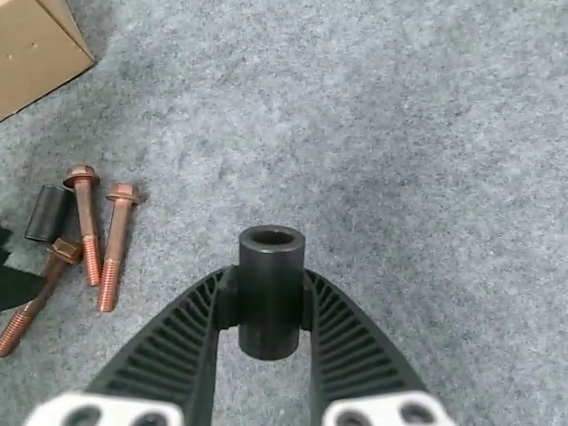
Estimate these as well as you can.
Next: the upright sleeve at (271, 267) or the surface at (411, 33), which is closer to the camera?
The upright sleeve at (271, 267)

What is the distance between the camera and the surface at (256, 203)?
24.3 cm

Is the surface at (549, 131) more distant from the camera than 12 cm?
Yes

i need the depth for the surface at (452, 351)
20.4 cm

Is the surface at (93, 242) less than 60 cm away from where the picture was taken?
Yes

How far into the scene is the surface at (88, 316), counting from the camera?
23.5 cm

